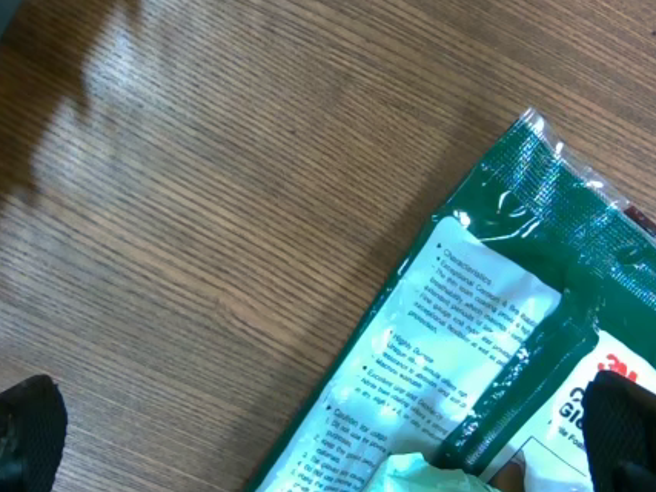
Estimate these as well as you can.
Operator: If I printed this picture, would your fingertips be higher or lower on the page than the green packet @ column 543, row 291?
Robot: lower
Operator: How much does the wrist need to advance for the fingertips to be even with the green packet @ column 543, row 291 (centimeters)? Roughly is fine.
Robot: approximately 8 cm
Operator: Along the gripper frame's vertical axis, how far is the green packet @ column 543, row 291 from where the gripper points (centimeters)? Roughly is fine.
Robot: 3 cm down
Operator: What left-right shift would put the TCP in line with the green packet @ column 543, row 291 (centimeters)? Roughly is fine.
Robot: 8 cm to the right
